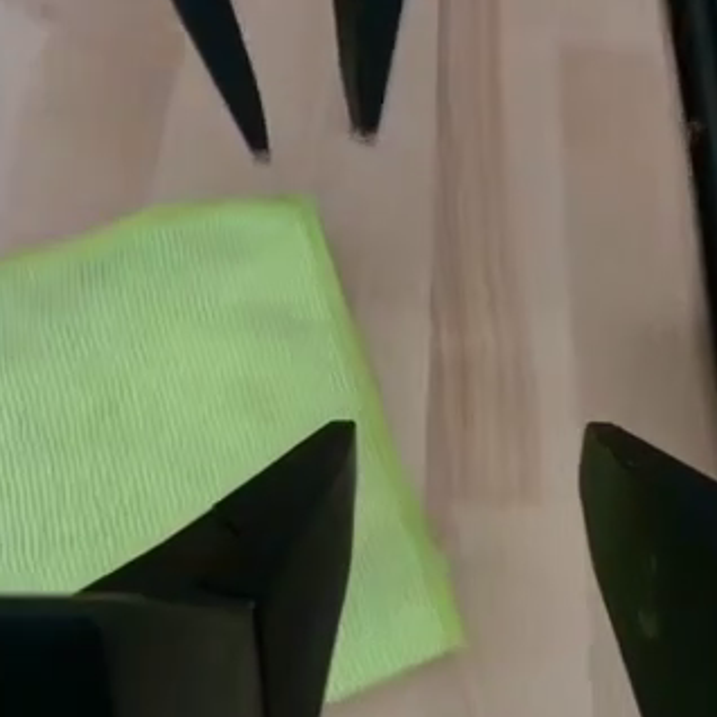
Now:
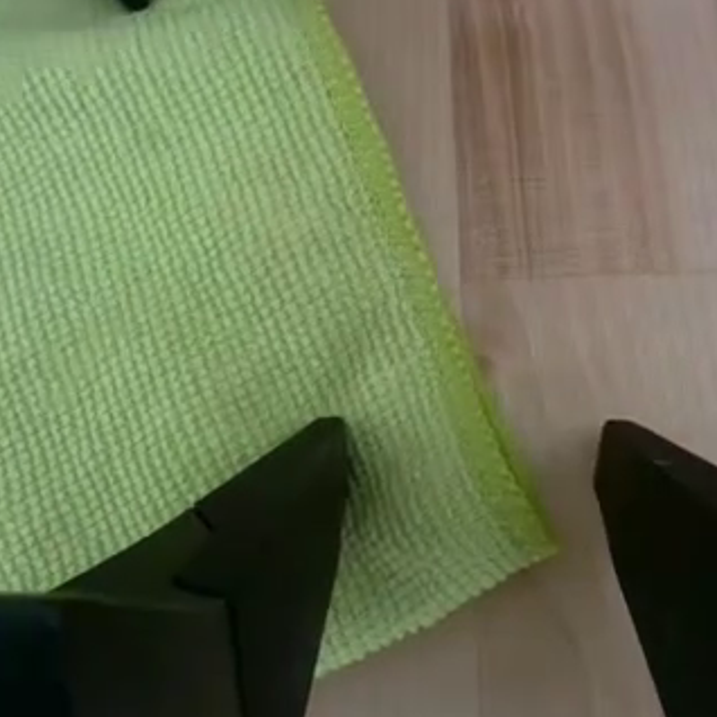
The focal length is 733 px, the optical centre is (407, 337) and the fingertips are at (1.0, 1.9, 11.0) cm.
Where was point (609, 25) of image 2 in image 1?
[518, 361]
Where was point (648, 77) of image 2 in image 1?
[534, 393]
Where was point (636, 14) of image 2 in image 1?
[532, 354]
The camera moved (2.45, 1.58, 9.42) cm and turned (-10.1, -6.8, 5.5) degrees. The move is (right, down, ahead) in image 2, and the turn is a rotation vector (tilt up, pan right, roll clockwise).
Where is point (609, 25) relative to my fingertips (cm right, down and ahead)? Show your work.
Match in image 1: (518, 361)
Lens distortion: small
Without the rotation = (518, 361) rotated by (10.1, 6.8, -5.5) degrees = (606, 215)
Shift in y = 215 - 25 = 190 px
Pixels from centre = 215 - 337 = -122 px
Depth = (focal length × move down - pixels from centre × move ahead) / shift = (733 × 1.58 - (-122) × 9.42) / 190 = (1158.14 - (-1149.24)) / 190 = 2307.38 / 190 = 12.1 cm
Right of the camera = (x - centre x) × depth / focal length = (609 - 407) × 12.1 / 733 = 3.3 cm
Down from the camera = (y - centre y) × depth / focal length = (25 - 337) × 12.1 / 733 = -5.2 cm
From the fingertips = (right, down, depth) - fingertips = (3.3, -5.2, 12.1) - (1.0, 1.9, 11.0) = (2.3, -7.1, 1.1) cm
Would closing now pinch that exact spot? no
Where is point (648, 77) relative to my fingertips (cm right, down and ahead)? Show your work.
Match in image 1: (534, 393)
Lens distortion: small
Without the rotation = (534, 393) rotated by (10.1, 6.8, -5.5) degrees = (625, 246)
Shift in y = 246 - 77 = 169 px
Pixels from centre = 246 - 337 = -91 px
Depth = (focal length × move down - pixels from centre × move ahead) / shift = (733 × 1.58 - (-91) × 9.42) / 169 = (1158.14 - (-857.22)) / 169 = 2015.36 / 169 = 11.9 cm
Right of the camera = (x - centre x) × depth / focal length = (648 - 407) × 11.9 / 733 = 3.9 cm
Down from the camera = (y - centre y) × depth / focal length = (77 - 337) × 11.9 / 733 = -4.2 cm
From the fingertips = (right, down, depth) - fingertips = (3.9, -4.2, 11.9) - (1.0, 1.9, 11.0) = (2.9, -6.1, 0.9) cm
Would closing now pinch that exact spot? no
